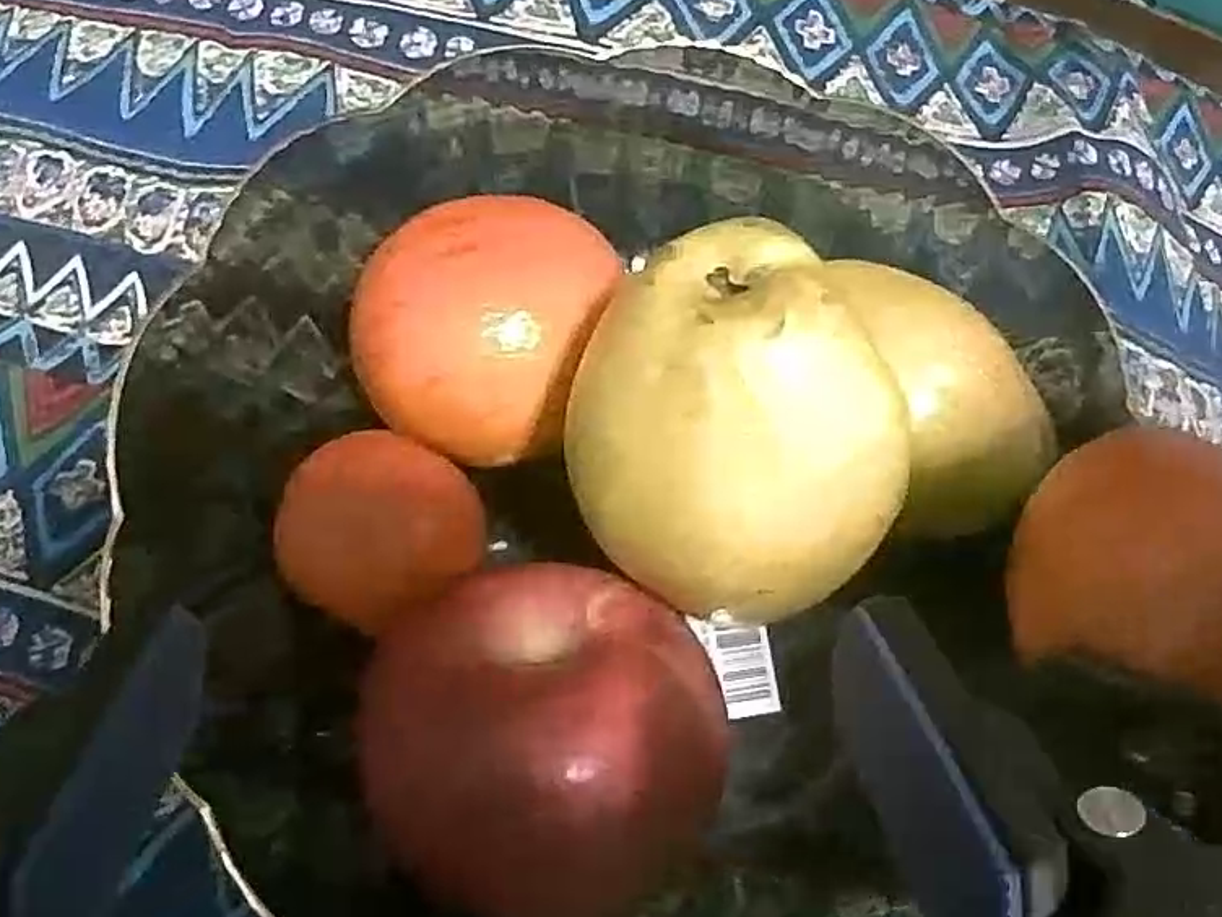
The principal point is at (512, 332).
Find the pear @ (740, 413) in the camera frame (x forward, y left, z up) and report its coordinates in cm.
(16.3, -3.8, -1.2)
